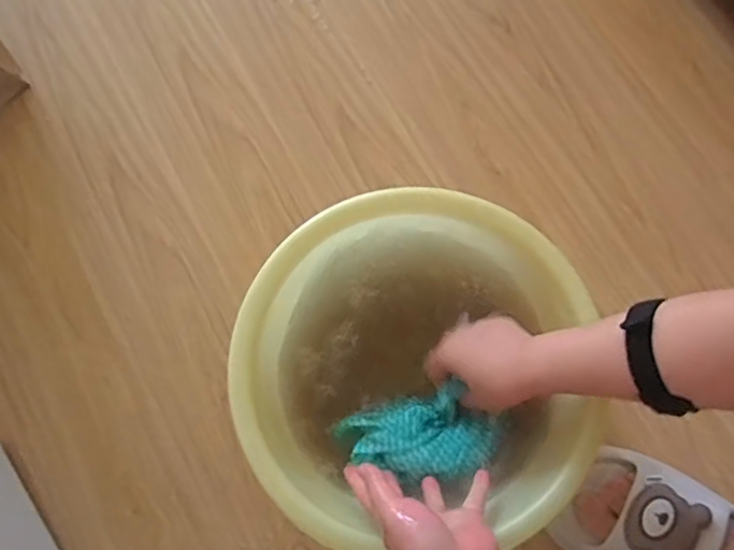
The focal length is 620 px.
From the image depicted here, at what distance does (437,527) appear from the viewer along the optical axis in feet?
1.423

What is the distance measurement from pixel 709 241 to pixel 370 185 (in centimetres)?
37.9

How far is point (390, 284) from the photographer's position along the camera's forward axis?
614mm

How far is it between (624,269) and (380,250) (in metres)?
0.272

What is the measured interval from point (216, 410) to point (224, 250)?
0.170 metres

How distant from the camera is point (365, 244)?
2.045 feet

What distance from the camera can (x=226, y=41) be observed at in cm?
75.1

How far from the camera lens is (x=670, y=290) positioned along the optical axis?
66.4cm

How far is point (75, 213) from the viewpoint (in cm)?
68.6

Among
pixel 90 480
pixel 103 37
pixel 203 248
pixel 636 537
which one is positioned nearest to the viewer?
pixel 636 537

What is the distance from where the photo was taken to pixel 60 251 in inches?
26.56

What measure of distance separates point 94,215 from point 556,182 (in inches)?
20.14

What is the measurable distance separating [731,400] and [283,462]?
34.3 centimetres

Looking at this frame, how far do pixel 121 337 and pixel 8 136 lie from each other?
0.271 m

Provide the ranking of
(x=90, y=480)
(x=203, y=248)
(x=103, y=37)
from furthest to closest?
1. (x=103, y=37)
2. (x=203, y=248)
3. (x=90, y=480)

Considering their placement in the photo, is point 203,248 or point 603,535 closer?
point 603,535

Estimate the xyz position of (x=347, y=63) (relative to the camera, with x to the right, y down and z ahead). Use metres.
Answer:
(-0.023, -0.249, 0.745)

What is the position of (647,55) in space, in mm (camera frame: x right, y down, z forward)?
(335, -262, 747)

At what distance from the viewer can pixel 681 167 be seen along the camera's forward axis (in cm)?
71.3

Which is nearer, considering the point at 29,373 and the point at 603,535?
the point at 603,535

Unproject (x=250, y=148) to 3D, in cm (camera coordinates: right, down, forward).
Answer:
(-13.1, -14.3, 71.4)

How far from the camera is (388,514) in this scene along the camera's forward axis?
0.451 metres

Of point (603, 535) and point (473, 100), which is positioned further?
point (473, 100)
